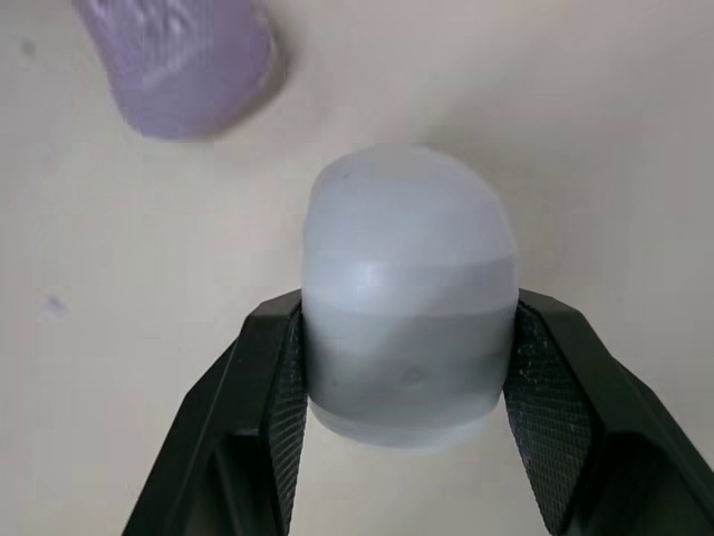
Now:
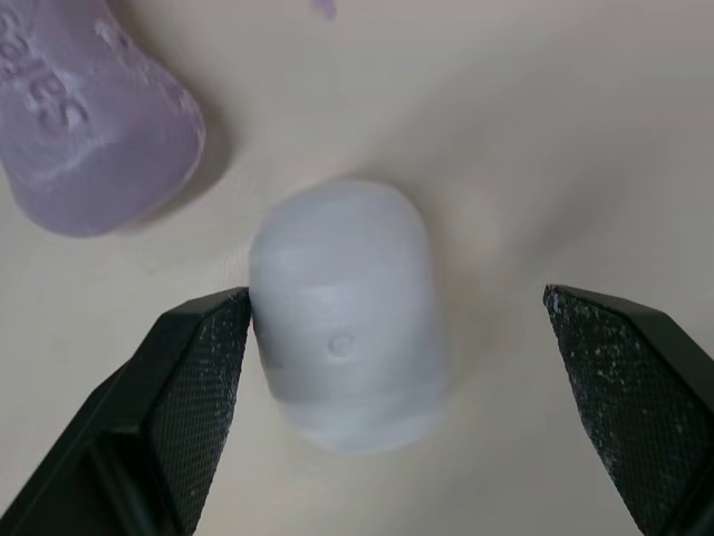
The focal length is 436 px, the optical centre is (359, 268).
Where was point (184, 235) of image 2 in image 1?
[264, 131]
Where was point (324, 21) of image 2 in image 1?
out of view
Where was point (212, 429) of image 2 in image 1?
on the gripper
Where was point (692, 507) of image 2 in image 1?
on the gripper
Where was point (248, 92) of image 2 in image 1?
[314, 0]
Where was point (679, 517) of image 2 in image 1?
on the gripper
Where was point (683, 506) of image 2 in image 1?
on the gripper
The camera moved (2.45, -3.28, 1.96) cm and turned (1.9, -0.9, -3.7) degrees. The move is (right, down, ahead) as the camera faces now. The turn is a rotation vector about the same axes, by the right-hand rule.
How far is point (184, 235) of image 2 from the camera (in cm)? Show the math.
Match in image 1: (264, 131)
Lens distortion: small
Without the rotation = (264, 131) rotated by (-1.9, 0.9, 3.7) degrees = (280, 142)
Disparity in x = 280 − 184 = 96 px
Pixels from centre = 280 − 359 = -79 px
Depth = (focal length × move right − pixels from centre × move ahead) ÷ disparity = (436 × 2.45 − (-79) × 1.96) ÷ 96 = (1068.2 − (-154.84)) ÷ 96 = 1223.04 ÷ 96 = 12.7 cm
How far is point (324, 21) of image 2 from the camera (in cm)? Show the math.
Match in image 1: out of view, so can't triangulate
Depth by eye ≈ 11.9 cm
